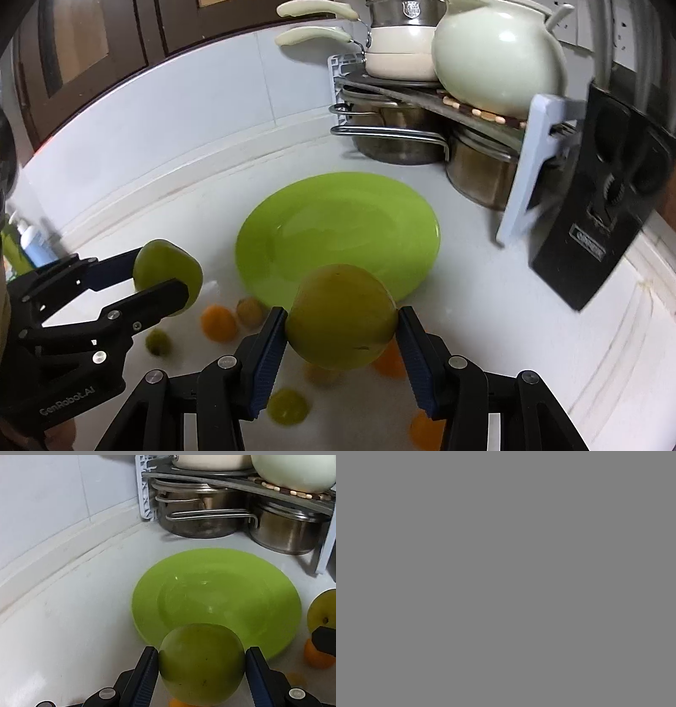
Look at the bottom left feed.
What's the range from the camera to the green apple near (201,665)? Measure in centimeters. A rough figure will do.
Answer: 10
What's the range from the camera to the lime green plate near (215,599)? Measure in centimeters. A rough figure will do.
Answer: 30
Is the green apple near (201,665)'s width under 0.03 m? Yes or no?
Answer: No.
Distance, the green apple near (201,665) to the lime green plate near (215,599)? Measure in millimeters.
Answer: 201
